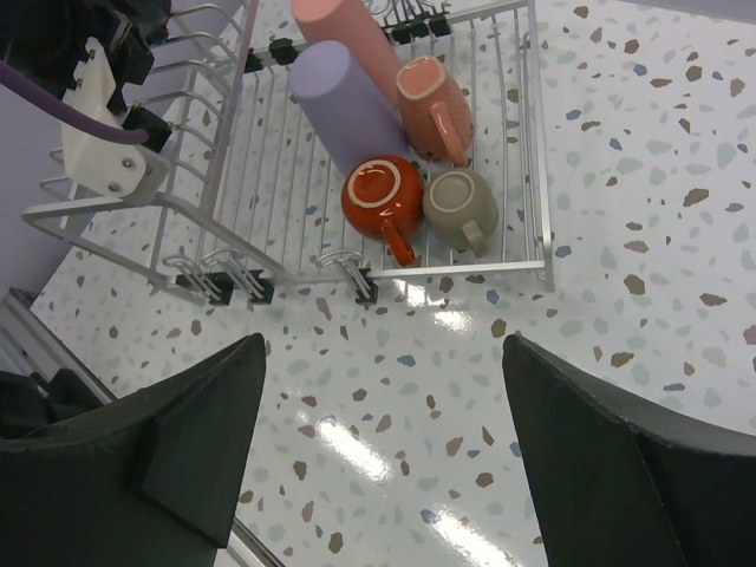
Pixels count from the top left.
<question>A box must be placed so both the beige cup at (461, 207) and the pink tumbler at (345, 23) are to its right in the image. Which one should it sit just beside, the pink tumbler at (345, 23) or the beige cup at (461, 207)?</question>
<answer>the pink tumbler</answer>
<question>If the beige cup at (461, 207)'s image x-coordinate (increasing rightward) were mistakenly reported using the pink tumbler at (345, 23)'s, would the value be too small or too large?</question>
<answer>too small</answer>
